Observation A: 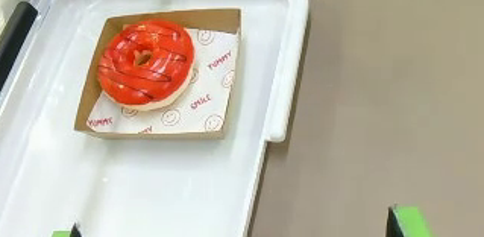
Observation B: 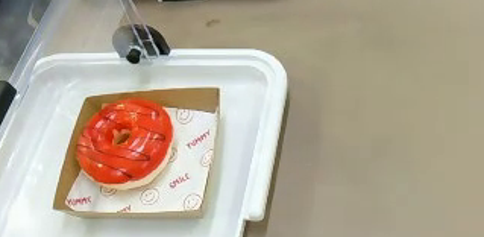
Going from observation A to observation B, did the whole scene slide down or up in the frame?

down

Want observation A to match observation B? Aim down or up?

up

